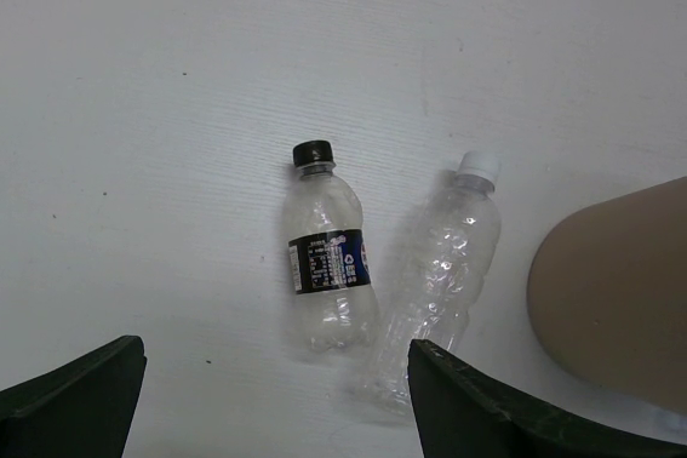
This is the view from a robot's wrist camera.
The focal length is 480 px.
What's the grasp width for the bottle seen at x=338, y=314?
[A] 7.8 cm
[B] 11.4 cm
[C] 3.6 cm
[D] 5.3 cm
D
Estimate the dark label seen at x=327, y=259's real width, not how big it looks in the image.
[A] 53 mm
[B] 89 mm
A
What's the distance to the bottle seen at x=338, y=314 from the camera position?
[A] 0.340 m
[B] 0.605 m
A
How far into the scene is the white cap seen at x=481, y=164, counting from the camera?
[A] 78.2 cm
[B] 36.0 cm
B
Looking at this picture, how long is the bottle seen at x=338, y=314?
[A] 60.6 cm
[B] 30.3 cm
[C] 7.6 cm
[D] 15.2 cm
D
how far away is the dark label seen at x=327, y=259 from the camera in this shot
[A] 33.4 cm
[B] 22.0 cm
A
